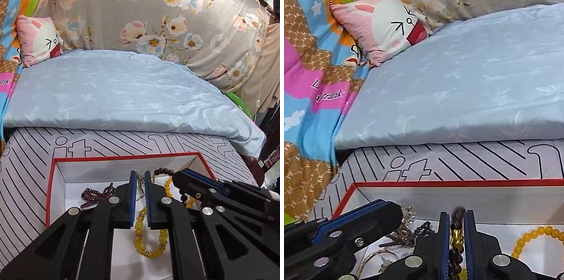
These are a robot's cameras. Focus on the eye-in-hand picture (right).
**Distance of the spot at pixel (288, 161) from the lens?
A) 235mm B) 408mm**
B

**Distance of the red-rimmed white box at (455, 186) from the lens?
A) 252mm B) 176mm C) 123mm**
B

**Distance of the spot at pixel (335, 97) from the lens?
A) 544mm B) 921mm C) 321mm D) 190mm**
A

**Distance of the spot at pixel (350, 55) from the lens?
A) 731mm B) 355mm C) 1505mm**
A

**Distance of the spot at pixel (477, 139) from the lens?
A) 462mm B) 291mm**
B

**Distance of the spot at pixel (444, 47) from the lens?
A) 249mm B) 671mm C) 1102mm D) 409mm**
B

